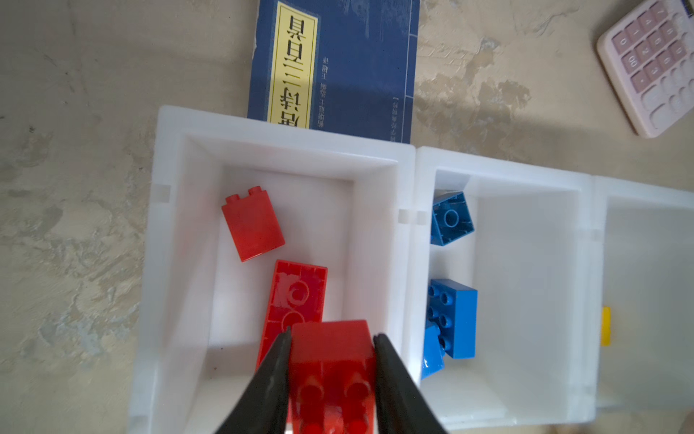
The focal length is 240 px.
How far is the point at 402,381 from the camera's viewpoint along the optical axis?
68 mm

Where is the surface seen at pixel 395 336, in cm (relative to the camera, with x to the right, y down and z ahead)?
(3.1, 6.0, 12.4)

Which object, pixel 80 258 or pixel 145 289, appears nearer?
pixel 145 289

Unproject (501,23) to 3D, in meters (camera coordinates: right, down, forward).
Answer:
(0.161, -0.168, 0.234)

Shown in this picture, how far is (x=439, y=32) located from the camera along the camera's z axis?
0.722 ft

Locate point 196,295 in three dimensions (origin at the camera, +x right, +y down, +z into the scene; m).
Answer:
(-0.080, 0.046, 0.141)

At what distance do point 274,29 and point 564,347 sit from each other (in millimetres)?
272

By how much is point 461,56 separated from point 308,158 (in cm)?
19.4

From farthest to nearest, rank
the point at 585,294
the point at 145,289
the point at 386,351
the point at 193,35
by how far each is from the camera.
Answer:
the point at 193,35 > the point at 585,294 > the point at 145,289 > the point at 386,351

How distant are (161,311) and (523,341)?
8.99 inches

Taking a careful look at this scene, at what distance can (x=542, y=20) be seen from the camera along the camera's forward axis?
24.4 centimetres

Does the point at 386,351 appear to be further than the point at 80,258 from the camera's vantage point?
No

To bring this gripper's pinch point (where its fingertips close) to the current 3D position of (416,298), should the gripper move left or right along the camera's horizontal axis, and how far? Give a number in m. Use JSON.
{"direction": "right", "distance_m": 0.043}

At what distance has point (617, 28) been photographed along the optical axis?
24.3cm

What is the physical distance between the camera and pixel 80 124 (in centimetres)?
16.4

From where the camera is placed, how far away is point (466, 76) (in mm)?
226

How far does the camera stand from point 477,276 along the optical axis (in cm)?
22.1

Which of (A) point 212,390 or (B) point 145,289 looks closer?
(B) point 145,289

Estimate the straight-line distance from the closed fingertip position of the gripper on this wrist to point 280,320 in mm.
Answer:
79

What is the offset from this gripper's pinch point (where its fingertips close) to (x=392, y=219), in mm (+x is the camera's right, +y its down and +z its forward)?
(31, -46, 36)

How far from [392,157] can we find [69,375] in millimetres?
245

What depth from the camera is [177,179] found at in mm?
105

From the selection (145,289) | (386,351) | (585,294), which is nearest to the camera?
(386,351)

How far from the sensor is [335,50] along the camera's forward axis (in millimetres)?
187

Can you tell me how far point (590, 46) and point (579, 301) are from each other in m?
0.268

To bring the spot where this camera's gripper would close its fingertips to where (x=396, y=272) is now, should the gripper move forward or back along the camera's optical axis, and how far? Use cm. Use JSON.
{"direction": "forward", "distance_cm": 3.2}

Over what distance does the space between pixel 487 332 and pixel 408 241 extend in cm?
14.7
